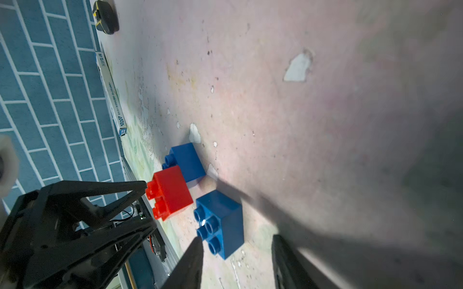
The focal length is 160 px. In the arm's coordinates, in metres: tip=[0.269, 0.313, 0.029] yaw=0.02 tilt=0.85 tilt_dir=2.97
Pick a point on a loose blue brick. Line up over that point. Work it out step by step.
Loose blue brick: at (220, 223)
Going straight down, the gripper lands at: (253, 224)
Gap right in the picture ≈ -0.011 m
Gap up in the picture ≈ 0.005 m
Picture right, in the arm's axes = (cos(yaw), sin(yaw)) = (cos(0.02), sin(0.02)) = (1.000, 0.020)
Picture up, in the arm's axes = (-sin(yaw), cos(yaw)) = (-0.020, 1.000)
Move = gap right * picture right + gap up * picture up = -0.011 * (1.000, 0.020) + 0.005 * (-0.020, 1.000) = (-0.011, 0.005) m
Goal = tip + move = (0.269, 0.313) + (-0.011, 0.005) = (0.258, 0.318) m
Length of the move = sqrt((-0.011)^2 + 0.005^2) = 0.012 m
Already lined up (within 0.02 m)? 0.012 < 0.02, so yes
